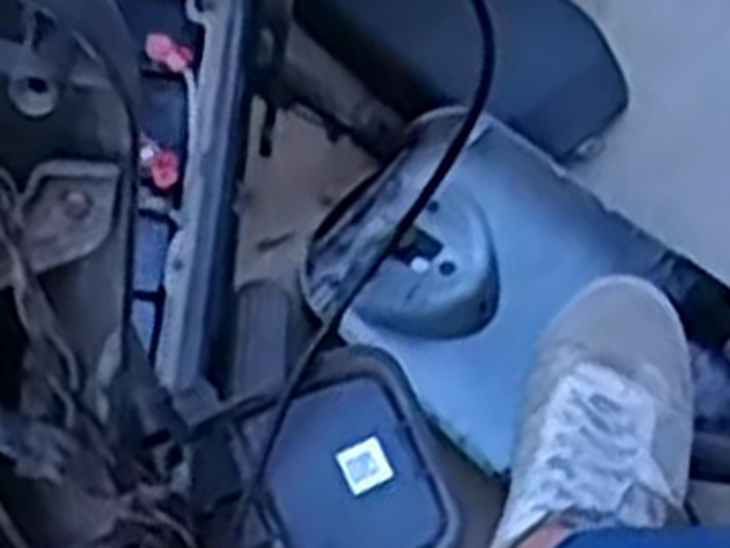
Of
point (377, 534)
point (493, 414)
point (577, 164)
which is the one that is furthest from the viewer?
point (577, 164)

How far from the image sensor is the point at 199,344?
33.68 inches

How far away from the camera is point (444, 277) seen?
1.10m

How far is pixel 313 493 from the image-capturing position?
575mm

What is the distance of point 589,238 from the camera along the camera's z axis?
110.7cm

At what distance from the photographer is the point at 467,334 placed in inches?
43.92

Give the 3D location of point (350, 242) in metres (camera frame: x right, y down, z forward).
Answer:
(-0.010, -0.021, 1.106)

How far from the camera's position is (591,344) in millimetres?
929

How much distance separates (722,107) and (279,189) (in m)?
0.37

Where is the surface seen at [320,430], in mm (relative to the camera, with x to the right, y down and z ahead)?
(-16, 55, 584)

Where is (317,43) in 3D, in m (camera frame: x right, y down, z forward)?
(-0.037, -0.181, 1.282)

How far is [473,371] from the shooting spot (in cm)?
110.8

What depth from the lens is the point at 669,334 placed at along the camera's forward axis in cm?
93.5

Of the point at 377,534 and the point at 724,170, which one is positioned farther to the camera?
the point at 724,170

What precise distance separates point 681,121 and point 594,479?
50.0 cm

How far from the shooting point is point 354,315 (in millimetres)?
1090

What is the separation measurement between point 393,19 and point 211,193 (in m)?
0.40

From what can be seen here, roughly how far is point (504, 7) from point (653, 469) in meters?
0.46

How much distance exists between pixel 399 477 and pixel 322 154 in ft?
2.19

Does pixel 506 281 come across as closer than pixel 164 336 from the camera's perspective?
No

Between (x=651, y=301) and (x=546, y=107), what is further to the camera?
(x=546, y=107)

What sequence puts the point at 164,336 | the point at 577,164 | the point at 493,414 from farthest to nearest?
the point at 577,164 → the point at 493,414 → the point at 164,336

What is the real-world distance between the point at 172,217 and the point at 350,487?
1.191 ft
